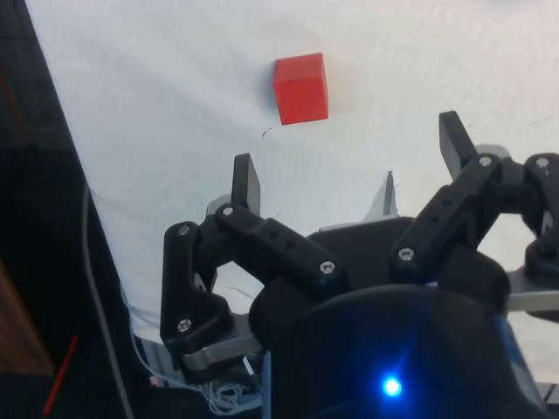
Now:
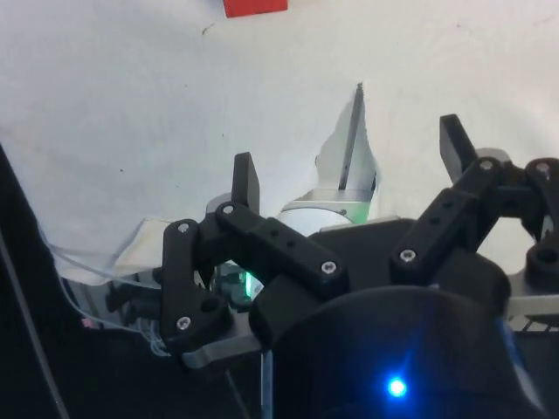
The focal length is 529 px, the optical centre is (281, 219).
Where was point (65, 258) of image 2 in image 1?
[143, 319]
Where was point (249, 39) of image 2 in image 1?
[299, 139]
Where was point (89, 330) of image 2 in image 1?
[155, 388]
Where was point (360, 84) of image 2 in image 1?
[390, 171]
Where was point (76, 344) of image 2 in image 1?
[143, 400]
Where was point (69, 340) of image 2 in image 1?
[137, 396]
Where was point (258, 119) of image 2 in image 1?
[306, 200]
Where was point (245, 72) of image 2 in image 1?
[296, 163]
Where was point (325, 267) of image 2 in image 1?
moved
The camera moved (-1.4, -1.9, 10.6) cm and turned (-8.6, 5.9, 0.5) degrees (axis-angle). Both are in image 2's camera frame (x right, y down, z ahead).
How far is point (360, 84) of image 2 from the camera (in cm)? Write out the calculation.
Match in image 1: (390, 171)
Lens distortion: small
Without the rotation = (390, 171) rotated by (8.6, -5.9, -0.5) degrees = (335, 90)
Parallax in x = 335 - 360 = -25 px
Pixels from centre = 335 - 281 = 54 px
Depth = (focal length * move right - pixels from centre * move ahead) / parallax = (529 * (-1.4) - 54 * 10.6) / (-25) = (-740.6 - 572.4) / (-25) = -1313 / (-25) = 52.5 cm
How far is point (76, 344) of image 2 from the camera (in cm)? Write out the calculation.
Match in image 1: (143, 400)
Lens distortion: small
Without the rotation = (143, 400) rotated by (8.6, -5.9, -0.5) degrees = (91, 321)
Parallax in y = 321 - 344 = -23 px
Pixels from centre = 321 - 219 = 102 px
Depth = (focal length * move down - pixels from centre * move ahead) / parallax = (529 * (-1.9) - 102 * 10.6) / (-23) = (-1005.1 - 1081.2) / (-23) = -2086.3 / (-23) = 90.7 cm
